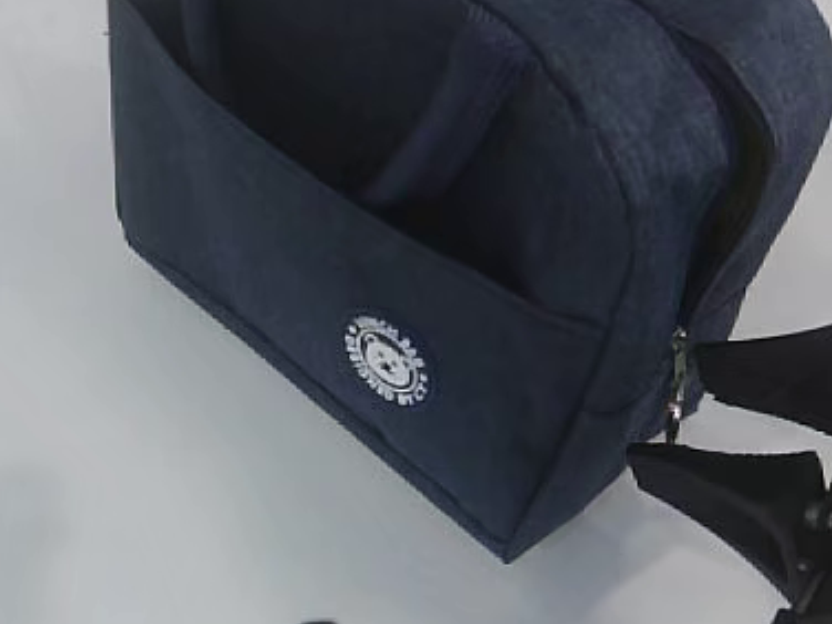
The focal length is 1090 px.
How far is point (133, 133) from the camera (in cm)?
38.6
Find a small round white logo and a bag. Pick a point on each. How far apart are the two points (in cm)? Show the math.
Small round white logo: at (383, 357), depth ≈ 35.9 cm
Bag: at (463, 158), depth ≈ 28.7 cm
Difference across the image ≈ 5.9 cm
Depth difference = 35.9 − 28.7 = 7.2 cm
Distance = √(difference across the image² + depth difference²) = √(5.9² + 7.2²) = 9.3 cm
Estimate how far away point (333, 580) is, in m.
0.40
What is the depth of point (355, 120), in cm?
30.8
